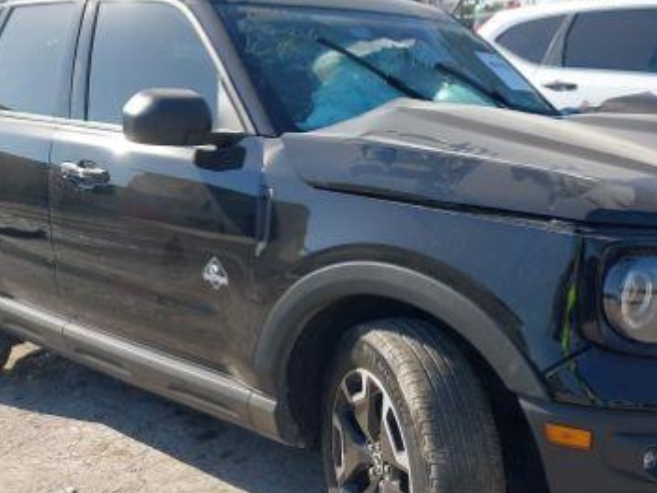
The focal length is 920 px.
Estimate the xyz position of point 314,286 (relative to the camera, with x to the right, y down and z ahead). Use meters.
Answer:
(-0.04, 0.12, 2.70)

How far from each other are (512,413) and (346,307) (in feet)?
1.95

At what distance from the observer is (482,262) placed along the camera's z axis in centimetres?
233

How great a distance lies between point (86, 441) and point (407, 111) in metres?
2.08

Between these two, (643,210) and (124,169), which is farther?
(124,169)

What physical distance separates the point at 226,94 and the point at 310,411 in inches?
42.7

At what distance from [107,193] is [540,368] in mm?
1847

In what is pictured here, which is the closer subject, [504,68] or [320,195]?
[320,195]

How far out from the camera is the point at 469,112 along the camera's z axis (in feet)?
9.90

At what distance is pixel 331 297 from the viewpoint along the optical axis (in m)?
2.68

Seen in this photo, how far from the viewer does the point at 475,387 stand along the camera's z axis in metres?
2.43

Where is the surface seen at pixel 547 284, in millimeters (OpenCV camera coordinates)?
(534, 93, 2216)

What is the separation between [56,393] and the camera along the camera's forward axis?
14.9ft

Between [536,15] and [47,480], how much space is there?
5.29 metres

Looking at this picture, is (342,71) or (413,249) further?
(342,71)

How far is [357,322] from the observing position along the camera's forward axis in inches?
113

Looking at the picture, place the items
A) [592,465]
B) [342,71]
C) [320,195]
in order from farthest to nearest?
1. [342,71]
2. [320,195]
3. [592,465]

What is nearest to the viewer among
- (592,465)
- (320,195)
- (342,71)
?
(592,465)

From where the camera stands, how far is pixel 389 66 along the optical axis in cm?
344

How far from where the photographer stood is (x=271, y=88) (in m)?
3.10

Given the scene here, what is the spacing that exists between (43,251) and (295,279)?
1489mm

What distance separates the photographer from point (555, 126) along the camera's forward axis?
9.74ft

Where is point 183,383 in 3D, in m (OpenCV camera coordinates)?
(-0.51, 0.48, 3.24)
